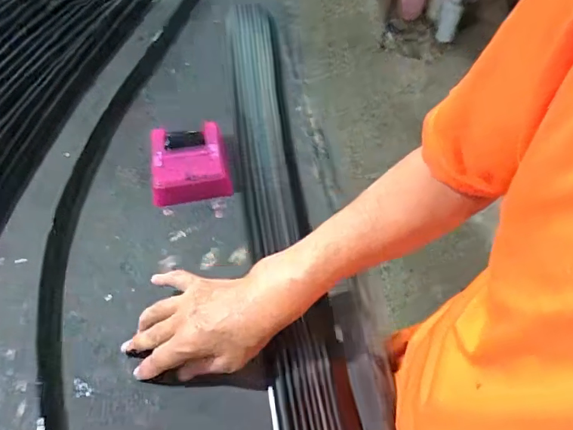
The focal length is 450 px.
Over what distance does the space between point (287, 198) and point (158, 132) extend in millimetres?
197

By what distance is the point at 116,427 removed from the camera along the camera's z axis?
0.421 meters

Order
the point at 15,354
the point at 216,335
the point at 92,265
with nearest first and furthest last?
1. the point at 216,335
2. the point at 15,354
3. the point at 92,265

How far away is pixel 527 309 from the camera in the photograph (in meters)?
0.266

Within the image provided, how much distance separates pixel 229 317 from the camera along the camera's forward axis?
0.411 meters

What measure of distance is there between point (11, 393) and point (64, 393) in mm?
52

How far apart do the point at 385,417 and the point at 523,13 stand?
1.208 feet

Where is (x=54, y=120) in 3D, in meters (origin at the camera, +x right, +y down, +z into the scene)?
(-0.434, -0.176, 0.849)

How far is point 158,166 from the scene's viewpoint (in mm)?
584

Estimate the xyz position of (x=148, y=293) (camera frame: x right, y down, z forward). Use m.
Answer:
(-0.156, 0.088, 0.511)

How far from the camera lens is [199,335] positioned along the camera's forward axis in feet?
1.341

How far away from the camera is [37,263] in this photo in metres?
0.546

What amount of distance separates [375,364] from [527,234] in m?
0.254

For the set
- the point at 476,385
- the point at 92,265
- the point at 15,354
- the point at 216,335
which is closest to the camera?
the point at 476,385

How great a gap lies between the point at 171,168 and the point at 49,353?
252mm

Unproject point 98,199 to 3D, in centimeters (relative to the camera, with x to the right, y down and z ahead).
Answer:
(-24.3, -2.0, 58.6)

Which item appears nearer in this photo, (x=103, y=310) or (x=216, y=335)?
(x=216, y=335)

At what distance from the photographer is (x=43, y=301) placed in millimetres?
514

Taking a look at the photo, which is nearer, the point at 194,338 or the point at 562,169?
the point at 562,169

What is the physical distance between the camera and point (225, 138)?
0.618 m

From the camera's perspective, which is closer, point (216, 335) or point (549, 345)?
point (549, 345)

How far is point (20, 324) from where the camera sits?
1.631 ft

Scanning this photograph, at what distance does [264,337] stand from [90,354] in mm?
201
